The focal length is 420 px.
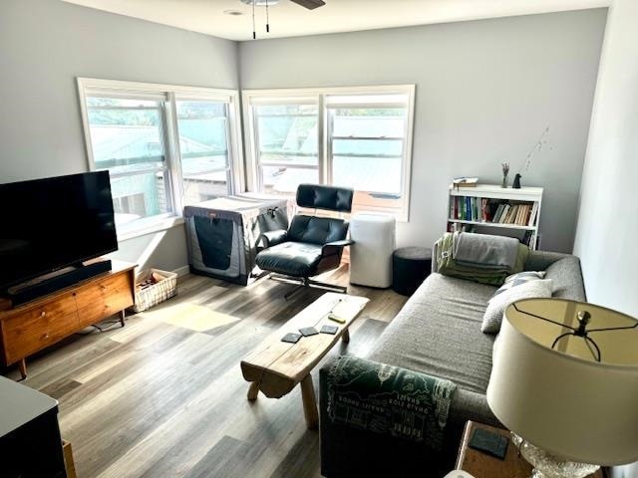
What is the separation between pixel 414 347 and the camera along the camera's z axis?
227 centimetres

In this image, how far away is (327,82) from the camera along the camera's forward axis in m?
4.68

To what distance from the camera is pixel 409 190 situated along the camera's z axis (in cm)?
450

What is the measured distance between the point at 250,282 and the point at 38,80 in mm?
2540

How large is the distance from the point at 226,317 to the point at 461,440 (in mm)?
2565

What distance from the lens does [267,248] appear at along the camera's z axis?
424 cm

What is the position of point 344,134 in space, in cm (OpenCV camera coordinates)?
(29, -120, 483)

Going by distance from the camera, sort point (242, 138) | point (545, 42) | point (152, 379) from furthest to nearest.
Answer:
point (242, 138)
point (545, 42)
point (152, 379)

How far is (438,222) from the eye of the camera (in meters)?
4.44

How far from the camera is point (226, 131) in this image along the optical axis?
5.18 metres

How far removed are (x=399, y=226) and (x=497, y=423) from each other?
3290mm

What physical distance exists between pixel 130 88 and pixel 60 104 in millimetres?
674

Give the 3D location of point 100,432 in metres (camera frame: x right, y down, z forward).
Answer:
(-1.22, 1.08, 2.34)

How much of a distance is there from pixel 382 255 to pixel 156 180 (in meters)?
2.47

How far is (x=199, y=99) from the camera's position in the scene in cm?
462

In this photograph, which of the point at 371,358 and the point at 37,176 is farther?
the point at 37,176

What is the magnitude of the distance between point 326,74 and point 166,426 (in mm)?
3810

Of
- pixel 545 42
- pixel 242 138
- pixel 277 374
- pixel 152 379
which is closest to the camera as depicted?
pixel 277 374

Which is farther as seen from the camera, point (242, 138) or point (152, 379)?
point (242, 138)

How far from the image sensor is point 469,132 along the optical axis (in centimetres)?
412

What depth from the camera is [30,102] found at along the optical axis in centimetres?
313

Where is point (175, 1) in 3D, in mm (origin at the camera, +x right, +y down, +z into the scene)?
(-1101, -1830, 3221)

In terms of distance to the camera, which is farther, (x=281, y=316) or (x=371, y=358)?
(x=281, y=316)
